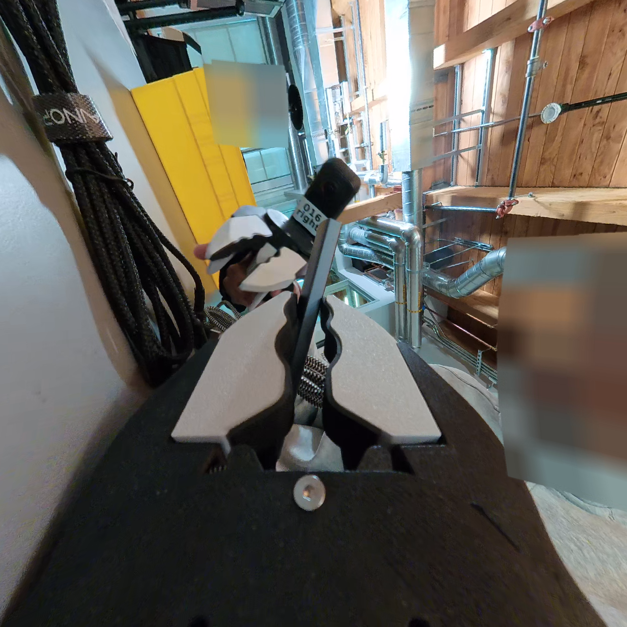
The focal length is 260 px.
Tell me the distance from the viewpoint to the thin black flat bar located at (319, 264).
roughly 125 millimetres
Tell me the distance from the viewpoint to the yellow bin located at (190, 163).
roughly 346 millimetres
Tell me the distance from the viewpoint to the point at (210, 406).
roughly 71 millimetres
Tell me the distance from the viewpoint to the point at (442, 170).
roughly 3151 millimetres
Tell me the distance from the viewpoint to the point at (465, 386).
roughly 355 millimetres
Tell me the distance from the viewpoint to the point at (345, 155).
roughly 4413 millimetres
